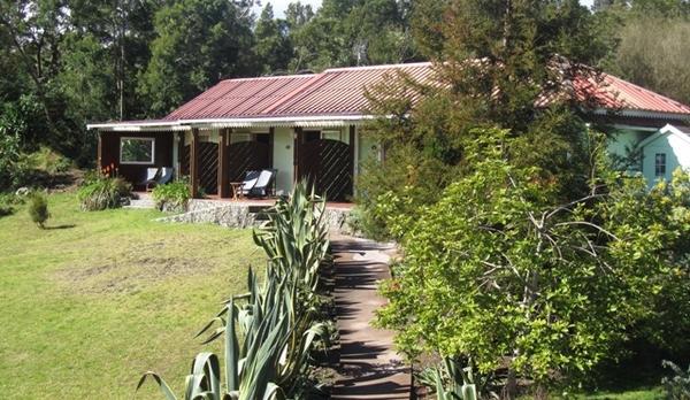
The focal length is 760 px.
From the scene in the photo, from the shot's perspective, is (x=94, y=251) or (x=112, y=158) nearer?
(x=94, y=251)

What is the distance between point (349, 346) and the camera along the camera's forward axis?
8.51 m

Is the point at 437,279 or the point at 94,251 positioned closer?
the point at 437,279

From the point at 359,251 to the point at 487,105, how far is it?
6138mm

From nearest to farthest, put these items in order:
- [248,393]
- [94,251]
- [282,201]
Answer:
[248,393] → [282,201] → [94,251]

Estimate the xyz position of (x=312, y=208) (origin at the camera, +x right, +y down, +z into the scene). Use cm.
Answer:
(-55, 14, 1271)

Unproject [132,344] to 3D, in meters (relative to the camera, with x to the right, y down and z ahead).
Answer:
(-2.80, 1.91, 10.07)

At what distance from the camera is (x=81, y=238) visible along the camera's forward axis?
749 inches

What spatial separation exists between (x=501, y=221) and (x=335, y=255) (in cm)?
847

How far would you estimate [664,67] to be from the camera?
33.2 meters

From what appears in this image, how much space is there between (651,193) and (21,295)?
1054 cm

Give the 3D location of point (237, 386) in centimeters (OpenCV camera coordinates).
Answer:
(-73, 127, 520)

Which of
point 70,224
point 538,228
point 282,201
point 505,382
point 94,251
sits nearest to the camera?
point 538,228

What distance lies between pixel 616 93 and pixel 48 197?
21.7 meters

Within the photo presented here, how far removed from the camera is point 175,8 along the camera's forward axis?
118 ft

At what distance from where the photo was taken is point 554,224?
6289 mm

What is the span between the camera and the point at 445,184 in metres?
9.28

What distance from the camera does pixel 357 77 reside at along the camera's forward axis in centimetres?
2384

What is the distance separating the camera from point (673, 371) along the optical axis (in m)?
7.59

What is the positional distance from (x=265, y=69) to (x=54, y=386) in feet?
126

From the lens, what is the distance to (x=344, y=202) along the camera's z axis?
70.0 feet

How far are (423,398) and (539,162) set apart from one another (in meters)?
2.98

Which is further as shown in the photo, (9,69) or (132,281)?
(9,69)
